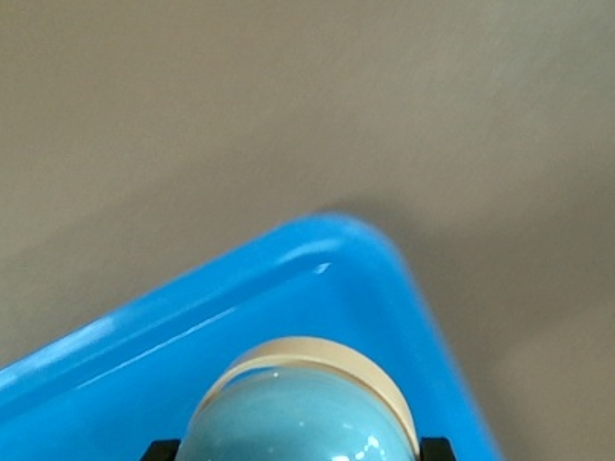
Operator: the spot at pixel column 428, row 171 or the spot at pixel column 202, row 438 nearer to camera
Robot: The spot at pixel column 202, row 438
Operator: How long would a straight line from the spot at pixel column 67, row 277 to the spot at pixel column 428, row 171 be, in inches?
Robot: 6.8 inches
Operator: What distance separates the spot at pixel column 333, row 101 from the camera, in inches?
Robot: 10.7 inches
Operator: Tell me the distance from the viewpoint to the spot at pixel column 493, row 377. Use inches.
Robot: 10.8 inches
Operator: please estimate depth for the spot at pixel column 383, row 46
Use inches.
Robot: 10.6 inches
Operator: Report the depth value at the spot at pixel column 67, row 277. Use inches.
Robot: 11.0 inches
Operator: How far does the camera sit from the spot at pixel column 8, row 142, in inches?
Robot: 10.9 inches
